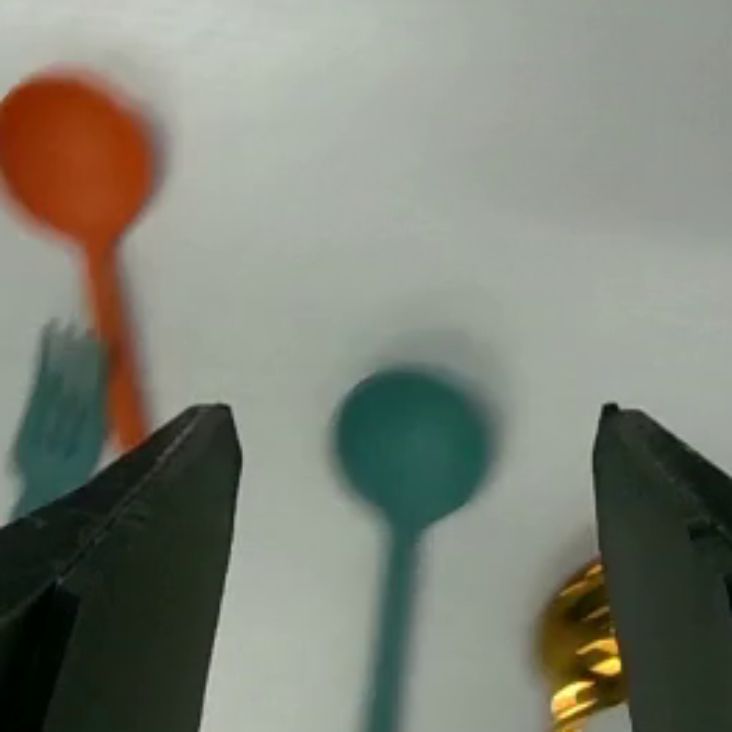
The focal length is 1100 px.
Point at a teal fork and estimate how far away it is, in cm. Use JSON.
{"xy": [59, 443], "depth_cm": 28.6}
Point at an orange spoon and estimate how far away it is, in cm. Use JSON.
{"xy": [70, 146], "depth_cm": 27.5}
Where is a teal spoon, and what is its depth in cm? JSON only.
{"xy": [410, 435], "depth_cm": 27.4}
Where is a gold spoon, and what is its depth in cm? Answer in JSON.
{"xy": [577, 644], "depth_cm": 28.0}
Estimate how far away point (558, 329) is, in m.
0.282
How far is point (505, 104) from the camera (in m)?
0.281
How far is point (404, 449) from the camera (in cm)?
27.6
